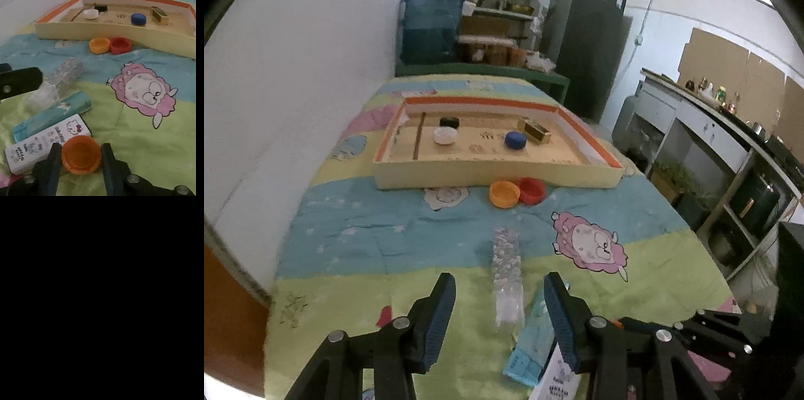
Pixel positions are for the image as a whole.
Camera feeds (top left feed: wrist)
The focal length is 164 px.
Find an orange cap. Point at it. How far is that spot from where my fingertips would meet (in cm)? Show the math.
Where the fingertips would meet: pixel (84, 150), depth ≈ 12.9 cm
Orange cap: pixel (81, 154), depth ≈ 11.9 cm
Ahead = object depth − fingertip depth = 11.9 − 12.9 = -1.0 cm
Right of the fingertips ≈ -0.2 cm
Down from the fingertips ≈ 0.1 cm
Distance = √(ahead² + right² + down²) = √((-1.0)² + (-0.2)² + 0.1²) = 1.0 cm
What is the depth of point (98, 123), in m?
0.151
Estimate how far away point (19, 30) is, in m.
0.344
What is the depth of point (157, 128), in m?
0.137
